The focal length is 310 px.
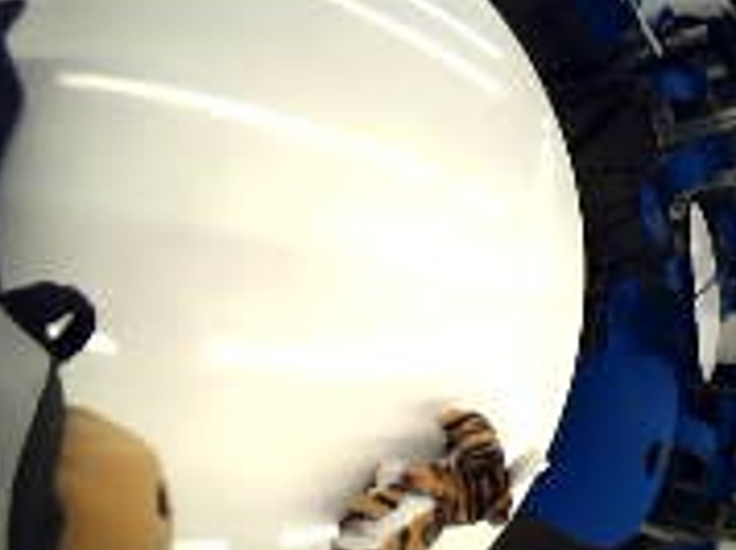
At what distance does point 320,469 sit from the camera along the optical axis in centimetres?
19.5

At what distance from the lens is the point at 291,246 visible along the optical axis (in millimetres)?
202

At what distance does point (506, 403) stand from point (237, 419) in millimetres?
277

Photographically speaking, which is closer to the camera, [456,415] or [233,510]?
[233,510]

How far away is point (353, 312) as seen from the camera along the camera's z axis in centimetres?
22.2

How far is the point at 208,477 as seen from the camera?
155 millimetres

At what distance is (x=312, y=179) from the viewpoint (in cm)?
21.4

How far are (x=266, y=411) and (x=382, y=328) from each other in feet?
0.337

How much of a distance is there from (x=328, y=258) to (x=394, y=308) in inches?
2.58

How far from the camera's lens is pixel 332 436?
202mm

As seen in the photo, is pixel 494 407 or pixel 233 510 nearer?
pixel 233 510

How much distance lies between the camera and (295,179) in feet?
0.681

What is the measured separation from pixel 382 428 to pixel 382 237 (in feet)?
0.487

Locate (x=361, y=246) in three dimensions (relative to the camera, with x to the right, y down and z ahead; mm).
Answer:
(-5, -21, 230)

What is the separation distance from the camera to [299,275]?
0.204 m

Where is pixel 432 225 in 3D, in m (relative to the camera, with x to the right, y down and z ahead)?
(0.054, -0.044, 0.268)

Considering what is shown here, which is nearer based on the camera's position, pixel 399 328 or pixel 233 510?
pixel 233 510

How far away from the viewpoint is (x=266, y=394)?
0.183m

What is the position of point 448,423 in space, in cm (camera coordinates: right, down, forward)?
(7.2, 13.1, 25.0)

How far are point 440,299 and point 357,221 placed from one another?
99mm

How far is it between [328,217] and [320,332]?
3.15 inches
